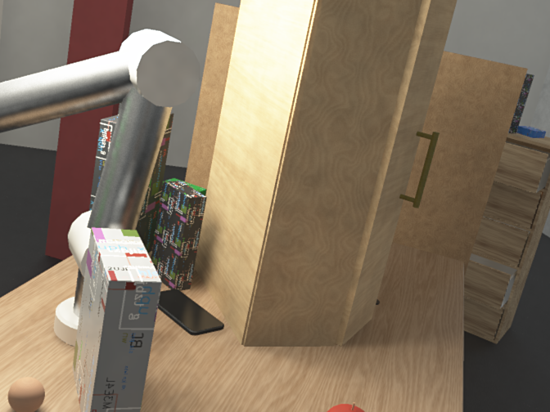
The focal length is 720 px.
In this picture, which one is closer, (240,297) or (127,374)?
(127,374)

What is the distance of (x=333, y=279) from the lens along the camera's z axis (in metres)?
1.14

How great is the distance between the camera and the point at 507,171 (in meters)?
2.56

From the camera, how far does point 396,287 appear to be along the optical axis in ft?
4.91

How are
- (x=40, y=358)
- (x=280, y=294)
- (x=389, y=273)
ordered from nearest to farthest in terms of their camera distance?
(x=40, y=358), (x=280, y=294), (x=389, y=273)

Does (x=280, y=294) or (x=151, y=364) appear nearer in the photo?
(x=151, y=364)

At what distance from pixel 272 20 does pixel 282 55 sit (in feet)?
0.27

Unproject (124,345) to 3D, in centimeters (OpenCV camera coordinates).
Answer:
(-17.0, 15.8, 80.7)

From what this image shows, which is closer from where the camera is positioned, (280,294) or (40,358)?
(40,358)

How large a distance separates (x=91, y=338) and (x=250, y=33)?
58.7cm

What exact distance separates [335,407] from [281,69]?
48.2cm

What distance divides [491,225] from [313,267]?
70.49 inches

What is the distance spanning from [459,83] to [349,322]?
2.381 feet

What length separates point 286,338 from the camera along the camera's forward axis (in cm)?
114.7

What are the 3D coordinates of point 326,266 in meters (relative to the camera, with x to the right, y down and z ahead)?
(0.081, 0.095, 1.127)

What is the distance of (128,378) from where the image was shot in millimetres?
824

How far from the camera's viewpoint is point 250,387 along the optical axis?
1.01 meters

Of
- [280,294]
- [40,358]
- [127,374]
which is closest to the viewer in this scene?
[127,374]

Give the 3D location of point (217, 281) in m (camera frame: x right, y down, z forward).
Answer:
(-0.101, 0.132, 1.251)

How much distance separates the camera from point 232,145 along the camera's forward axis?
48.31 inches

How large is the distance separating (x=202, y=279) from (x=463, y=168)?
2.356ft

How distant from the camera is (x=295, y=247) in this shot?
1094 millimetres

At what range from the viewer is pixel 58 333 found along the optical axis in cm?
102.7
